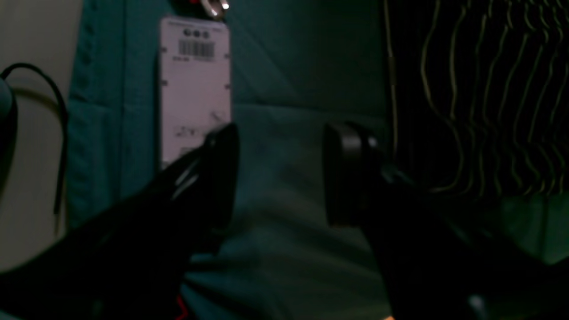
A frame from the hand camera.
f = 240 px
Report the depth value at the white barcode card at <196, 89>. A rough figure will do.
Maybe 17 cm.
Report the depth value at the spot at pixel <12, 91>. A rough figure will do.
Maybe 15 cm.
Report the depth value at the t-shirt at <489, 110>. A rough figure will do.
Maybe 27 cm.
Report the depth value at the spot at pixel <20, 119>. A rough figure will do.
Maybe 15 cm.
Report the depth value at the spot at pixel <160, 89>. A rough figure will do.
Maybe 16 cm.
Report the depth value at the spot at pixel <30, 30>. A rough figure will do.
Maybe 15 cm.
